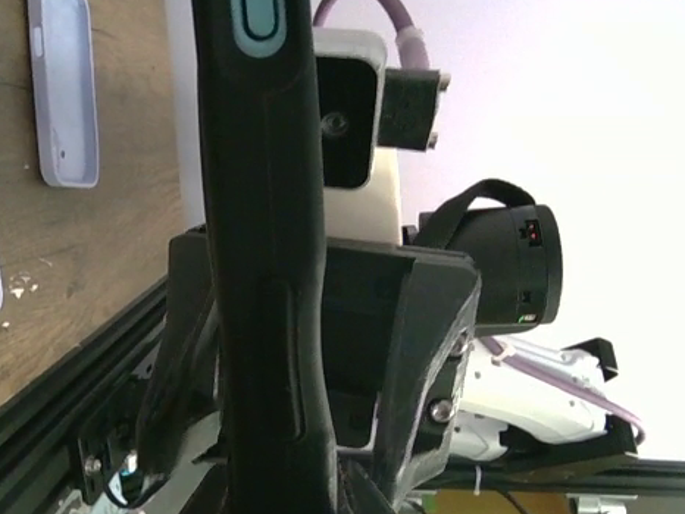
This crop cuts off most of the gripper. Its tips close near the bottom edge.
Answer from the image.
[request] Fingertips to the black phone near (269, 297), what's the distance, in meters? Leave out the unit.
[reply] 0.041
